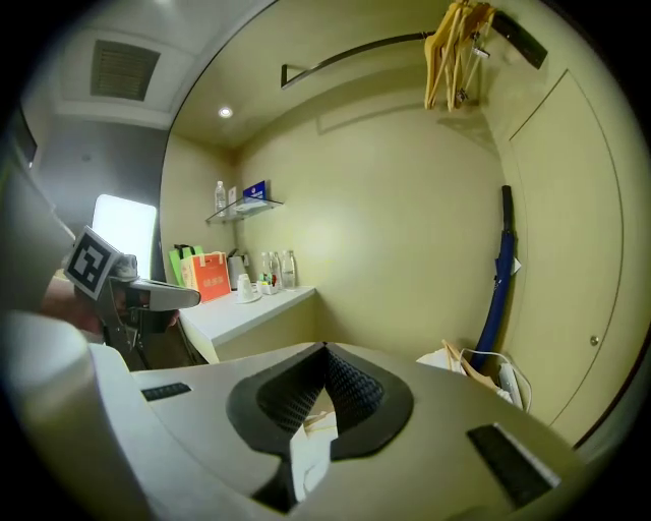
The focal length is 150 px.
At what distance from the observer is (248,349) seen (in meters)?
0.462

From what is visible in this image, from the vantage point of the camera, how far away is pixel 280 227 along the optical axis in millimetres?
899

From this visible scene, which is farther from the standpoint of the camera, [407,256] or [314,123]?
[314,123]

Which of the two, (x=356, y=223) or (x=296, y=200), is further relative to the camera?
(x=296, y=200)

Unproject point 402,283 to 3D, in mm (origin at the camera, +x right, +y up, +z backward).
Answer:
(320, -90, -615)

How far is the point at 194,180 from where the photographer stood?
0.828 m

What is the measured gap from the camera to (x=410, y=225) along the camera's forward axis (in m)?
0.572

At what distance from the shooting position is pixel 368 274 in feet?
2.239

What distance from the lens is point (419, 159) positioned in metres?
0.508

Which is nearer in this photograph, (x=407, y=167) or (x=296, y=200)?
(x=407, y=167)

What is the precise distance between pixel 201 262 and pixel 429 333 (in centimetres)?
115.2

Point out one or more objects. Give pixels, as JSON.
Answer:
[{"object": "rail", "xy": [351, 52]}]

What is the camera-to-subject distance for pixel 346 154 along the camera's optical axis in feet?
2.132

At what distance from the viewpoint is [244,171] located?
3.354 ft

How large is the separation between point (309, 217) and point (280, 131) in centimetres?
66.6

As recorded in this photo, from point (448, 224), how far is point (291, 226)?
0.766 metres

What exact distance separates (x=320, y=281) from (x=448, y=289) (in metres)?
0.595

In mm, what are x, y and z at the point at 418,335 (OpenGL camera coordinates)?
(414, -331, -600)
